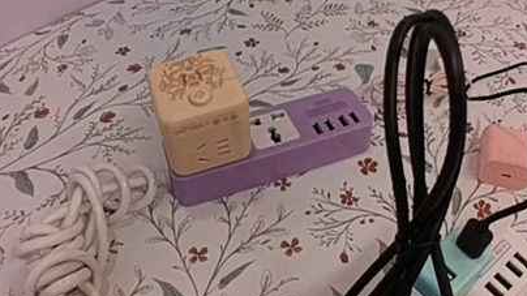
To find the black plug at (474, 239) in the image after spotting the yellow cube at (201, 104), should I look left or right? Right.
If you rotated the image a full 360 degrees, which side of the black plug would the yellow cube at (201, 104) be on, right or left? Left.
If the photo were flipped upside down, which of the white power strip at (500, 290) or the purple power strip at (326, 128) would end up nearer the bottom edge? The purple power strip.
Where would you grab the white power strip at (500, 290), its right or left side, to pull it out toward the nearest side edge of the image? Right.
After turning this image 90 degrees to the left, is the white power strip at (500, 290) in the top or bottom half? Top.
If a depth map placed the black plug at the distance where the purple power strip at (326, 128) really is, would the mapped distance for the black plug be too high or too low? Too high.
